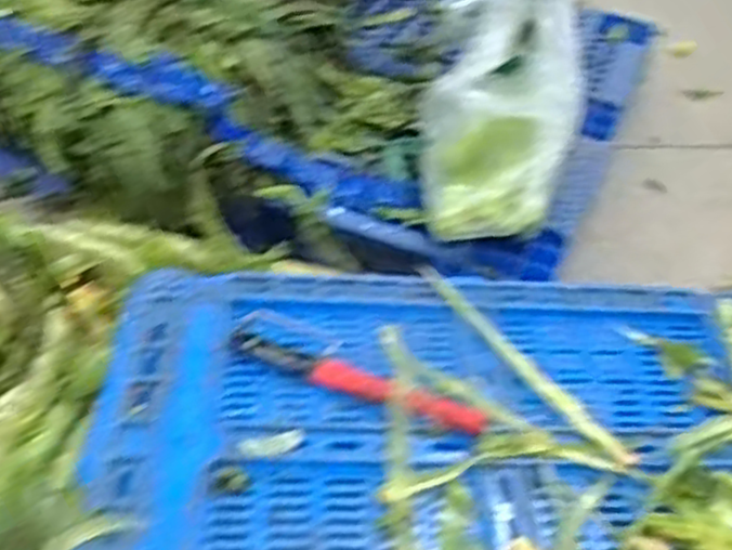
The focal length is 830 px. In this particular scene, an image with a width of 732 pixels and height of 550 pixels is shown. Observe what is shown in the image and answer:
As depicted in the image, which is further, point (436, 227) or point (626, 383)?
point (436, 227)

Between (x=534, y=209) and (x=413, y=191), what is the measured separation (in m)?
0.189

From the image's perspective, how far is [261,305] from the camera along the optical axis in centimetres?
71.0

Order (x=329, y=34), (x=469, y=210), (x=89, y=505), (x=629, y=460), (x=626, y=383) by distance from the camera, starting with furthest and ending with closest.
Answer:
1. (x=329, y=34)
2. (x=469, y=210)
3. (x=626, y=383)
4. (x=629, y=460)
5. (x=89, y=505)

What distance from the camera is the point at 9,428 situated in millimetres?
743

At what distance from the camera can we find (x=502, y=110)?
1104 millimetres

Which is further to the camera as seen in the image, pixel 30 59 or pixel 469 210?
pixel 30 59

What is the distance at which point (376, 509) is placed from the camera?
57.3cm

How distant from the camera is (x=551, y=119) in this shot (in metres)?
1.146

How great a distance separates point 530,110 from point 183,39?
21.40 inches

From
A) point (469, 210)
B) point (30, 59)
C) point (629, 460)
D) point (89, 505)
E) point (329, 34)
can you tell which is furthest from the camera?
point (329, 34)

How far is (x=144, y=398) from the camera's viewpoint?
2.028 feet

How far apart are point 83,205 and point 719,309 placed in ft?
2.988

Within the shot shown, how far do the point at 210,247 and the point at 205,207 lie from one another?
5.8 cm

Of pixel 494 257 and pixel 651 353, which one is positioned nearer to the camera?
pixel 651 353

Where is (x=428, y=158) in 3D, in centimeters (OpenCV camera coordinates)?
(9.2, -17.1, 121.2)

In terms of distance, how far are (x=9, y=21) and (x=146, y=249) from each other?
47.0cm

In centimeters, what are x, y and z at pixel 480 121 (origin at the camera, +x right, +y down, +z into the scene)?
(15.8, -21.2, 113.3)

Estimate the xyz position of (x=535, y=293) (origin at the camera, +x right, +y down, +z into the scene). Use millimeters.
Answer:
(152, 17, 736)

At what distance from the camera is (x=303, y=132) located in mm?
1297

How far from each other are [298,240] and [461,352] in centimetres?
54.6

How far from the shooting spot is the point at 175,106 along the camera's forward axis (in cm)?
114.2

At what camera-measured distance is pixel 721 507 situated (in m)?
0.592
